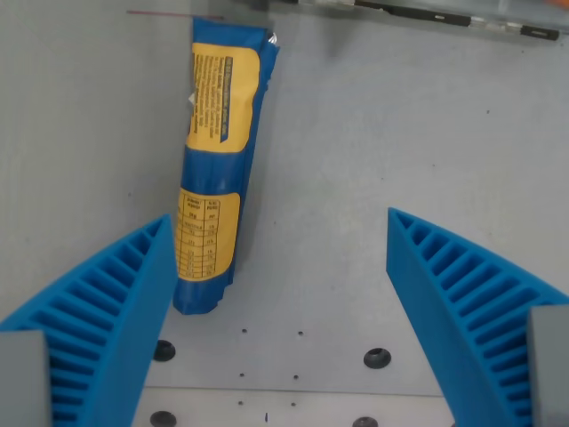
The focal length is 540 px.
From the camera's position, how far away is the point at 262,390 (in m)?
0.365

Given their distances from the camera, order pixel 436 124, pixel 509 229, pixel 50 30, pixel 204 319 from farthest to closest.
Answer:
pixel 204 319, pixel 509 229, pixel 436 124, pixel 50 30

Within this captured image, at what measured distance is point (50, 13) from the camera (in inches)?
10.03

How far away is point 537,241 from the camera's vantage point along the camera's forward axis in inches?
12.49

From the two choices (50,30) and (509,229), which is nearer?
(50,30)

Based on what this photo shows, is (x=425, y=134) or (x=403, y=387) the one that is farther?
(x=403, y=387)

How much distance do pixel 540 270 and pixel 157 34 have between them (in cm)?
25.5

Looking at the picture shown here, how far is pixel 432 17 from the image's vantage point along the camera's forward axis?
25.2 cm

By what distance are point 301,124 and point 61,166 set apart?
130mm

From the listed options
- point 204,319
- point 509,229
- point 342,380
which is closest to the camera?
point 509,229

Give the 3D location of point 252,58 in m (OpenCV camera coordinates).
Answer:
(-0.016, -0.072, 0.240)

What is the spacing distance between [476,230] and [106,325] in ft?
0.826

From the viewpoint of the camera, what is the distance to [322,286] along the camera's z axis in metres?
0.328

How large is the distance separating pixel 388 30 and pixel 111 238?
0.616 ft

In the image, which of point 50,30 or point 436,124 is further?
point 436,124

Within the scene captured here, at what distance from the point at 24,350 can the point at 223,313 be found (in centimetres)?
25.0

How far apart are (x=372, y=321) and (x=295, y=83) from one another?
0.159 metres

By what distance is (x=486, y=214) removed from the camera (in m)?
0.308

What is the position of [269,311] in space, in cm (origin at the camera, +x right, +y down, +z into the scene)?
(-1.1, 5.8, 33.6)

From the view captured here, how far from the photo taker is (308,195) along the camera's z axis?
30.0cm

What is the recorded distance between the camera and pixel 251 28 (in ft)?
0.784

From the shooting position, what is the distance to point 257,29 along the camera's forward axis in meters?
0.239

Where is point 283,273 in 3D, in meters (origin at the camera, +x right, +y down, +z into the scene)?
(-0.002, 0.032, 0.323)
